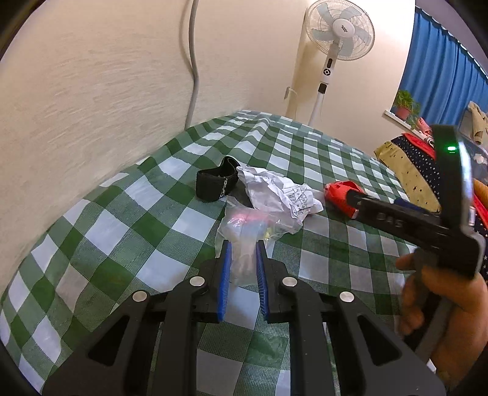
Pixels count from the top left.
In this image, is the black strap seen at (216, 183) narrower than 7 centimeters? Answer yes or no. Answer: yes
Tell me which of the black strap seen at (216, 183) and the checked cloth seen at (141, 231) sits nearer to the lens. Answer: checked cloth
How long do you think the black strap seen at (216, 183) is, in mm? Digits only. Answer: 50
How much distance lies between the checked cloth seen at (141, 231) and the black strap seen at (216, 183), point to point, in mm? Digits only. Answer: 85
